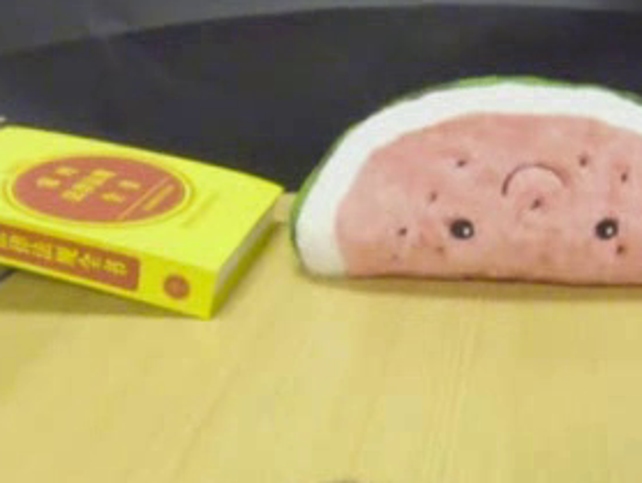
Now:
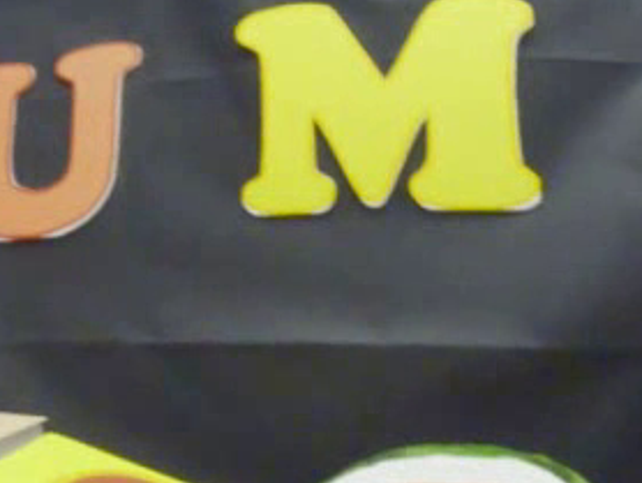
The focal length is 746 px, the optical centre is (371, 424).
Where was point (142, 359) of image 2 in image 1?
[117, 57]
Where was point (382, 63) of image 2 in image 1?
out of view
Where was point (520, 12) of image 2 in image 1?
out of view
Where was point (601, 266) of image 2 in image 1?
out of view
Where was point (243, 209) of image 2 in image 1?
out of view
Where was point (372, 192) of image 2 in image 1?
out of view
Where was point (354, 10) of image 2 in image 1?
out of view
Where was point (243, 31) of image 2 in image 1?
out of view
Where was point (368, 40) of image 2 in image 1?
out of view
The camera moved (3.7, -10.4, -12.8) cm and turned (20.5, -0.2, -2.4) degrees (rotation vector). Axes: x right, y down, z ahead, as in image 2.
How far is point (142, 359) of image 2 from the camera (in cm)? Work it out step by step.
In image 1: (117, 57)
Lens distortion: too large to triangulate
Depth by eye ~ 93.8 cm
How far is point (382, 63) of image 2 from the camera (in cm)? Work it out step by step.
In image 1: out of view, so can't triangulate
Depth by eye ~ 78.9 cm
